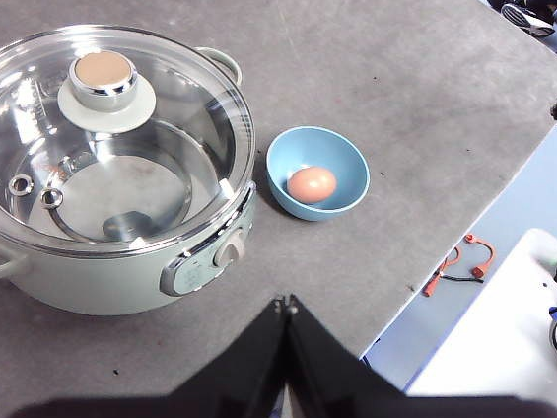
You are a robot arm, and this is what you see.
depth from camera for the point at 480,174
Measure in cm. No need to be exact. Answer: 62 cm.
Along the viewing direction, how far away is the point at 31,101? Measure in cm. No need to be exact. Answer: 40 cm.
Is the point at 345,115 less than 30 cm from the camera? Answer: No.
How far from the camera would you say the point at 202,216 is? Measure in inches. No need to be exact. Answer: 14 in.
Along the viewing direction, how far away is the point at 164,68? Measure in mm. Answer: 444 mm.
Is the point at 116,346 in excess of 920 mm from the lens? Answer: No.
